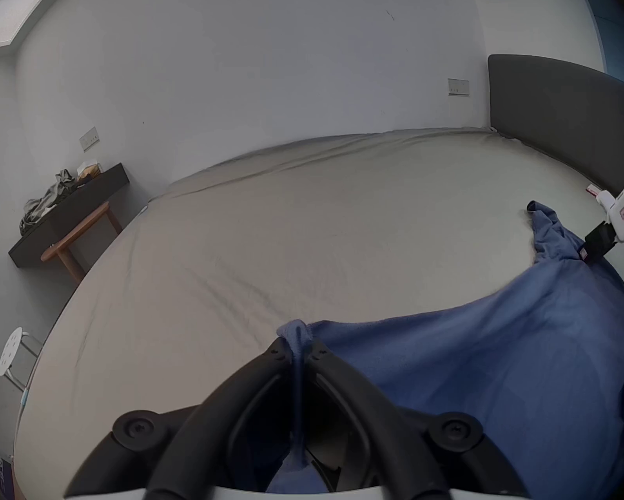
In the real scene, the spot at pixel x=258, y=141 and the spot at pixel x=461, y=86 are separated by 1.223m, point to point.
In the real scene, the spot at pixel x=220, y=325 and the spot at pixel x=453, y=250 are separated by 0.368m, point to point.
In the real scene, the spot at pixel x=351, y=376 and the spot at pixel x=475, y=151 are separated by 0.957m, point to point.
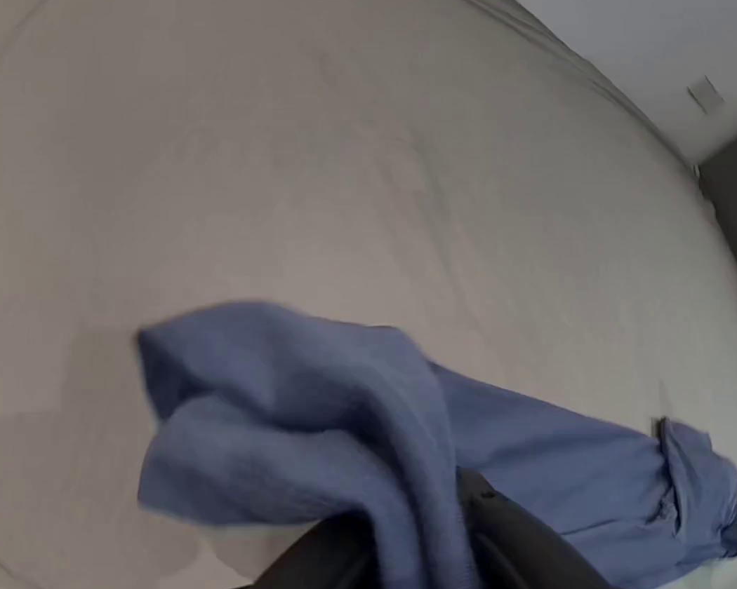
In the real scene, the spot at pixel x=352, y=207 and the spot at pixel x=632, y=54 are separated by 1.344m, point to point.
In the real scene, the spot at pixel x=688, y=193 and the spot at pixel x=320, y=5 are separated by 1.328m, point to point.
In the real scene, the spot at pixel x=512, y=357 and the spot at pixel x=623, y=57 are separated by 1.324m, point to point.
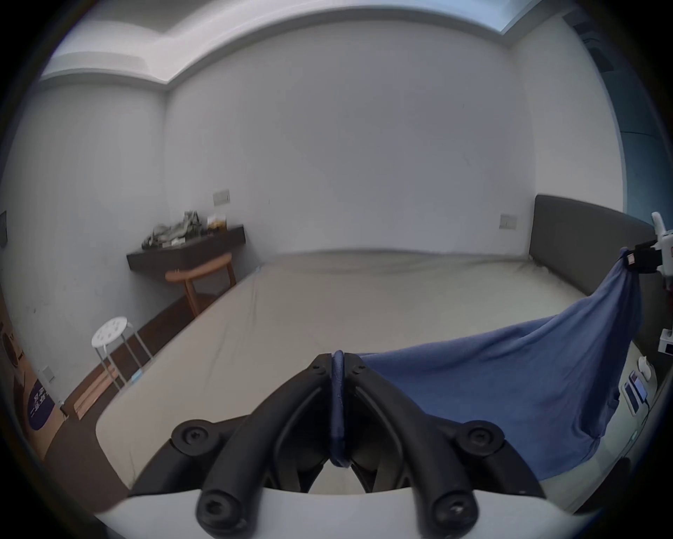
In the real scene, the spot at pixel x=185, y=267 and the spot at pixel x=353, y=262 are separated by 0.990m, point to point.
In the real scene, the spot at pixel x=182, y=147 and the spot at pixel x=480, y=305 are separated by 2.415m, point to point.
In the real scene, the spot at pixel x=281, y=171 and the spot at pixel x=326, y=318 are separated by 1.069m, point to point.
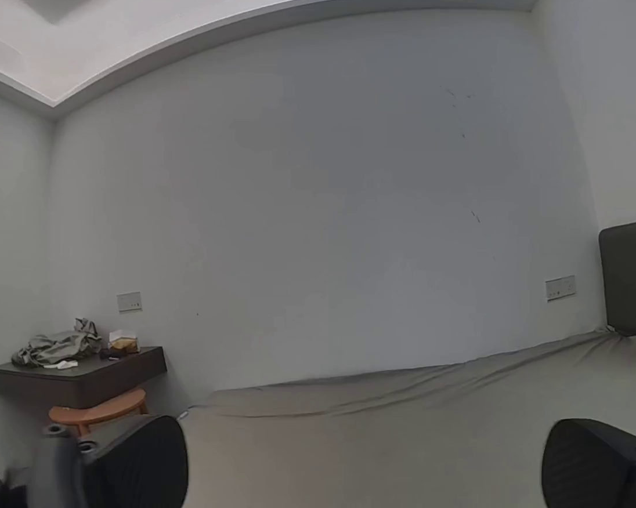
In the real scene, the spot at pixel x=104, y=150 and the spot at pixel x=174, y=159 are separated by 0.583m, point to point.
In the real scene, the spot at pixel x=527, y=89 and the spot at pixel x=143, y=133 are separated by 2.113m, point to point.
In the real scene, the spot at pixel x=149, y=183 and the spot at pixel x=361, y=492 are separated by 1.716m, point to point.
